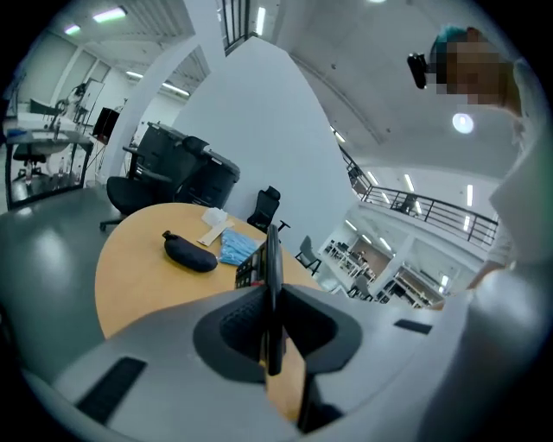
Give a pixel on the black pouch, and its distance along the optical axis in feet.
(190, 253), 1.0 ft
